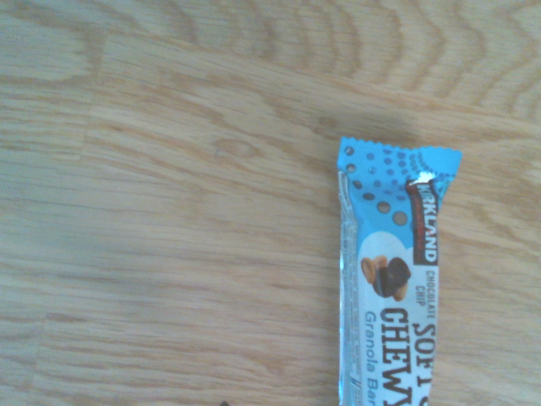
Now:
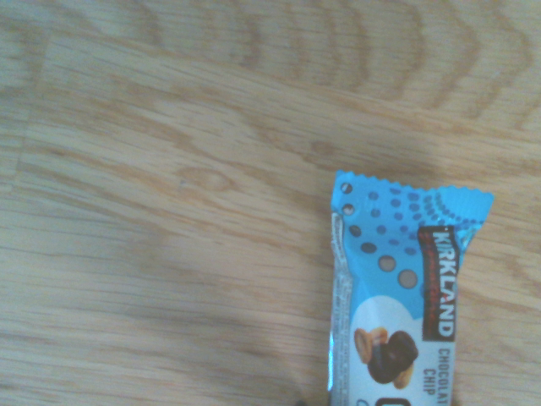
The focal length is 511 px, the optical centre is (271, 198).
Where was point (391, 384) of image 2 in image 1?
[391, 297]
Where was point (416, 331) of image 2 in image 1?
[408, 258]
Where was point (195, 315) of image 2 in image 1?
[231, 257]
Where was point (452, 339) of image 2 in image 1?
[436, 264]
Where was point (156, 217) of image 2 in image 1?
[198, 180]
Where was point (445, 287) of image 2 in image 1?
[429, 223]
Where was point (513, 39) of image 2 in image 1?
[471, 35]
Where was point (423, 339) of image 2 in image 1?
[414, 263]
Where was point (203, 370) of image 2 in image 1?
[239, 301]
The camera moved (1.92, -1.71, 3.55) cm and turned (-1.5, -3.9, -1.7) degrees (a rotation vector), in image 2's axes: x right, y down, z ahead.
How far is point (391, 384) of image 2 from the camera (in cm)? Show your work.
Match in image 1: (391, 297)
Lens distortion: small
Without the rotation = (391, 297) rotated by (1.5, 3.9, 1.7) degrees = (425, 289)
Parallax in y = 289 - 384 = -95 px
Pixels from centre = 289 - 198 = 91 px
Depth = (focal length * move down - pixels from centre * move ahead) / parallax = (511 * (-1.71) - 91 * 3.55) / (-95) = (-873.81 - 323.05) / (-95) = -1196.86 / (-95) = 12.6 cm
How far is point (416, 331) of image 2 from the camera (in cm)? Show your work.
Match in image 1: (408, 258)
Lens distortion: small
Without the rotation = (408, 258) rotated by (1.5, 3.9, 1.7) degrees = (444, 250)
Parallax in y = 250 - 331 = -81 px
Pixels from centre = 250 - 198 = 52 px
Depth = (focal length * move down - pixels from centre * move ahead) / parallax = (511 * (-1.71) - 52 * 3.55) / (-81) = (-873.81 - 184.6) / (-81) = -1058.41 / (-81) = 13.1 cm
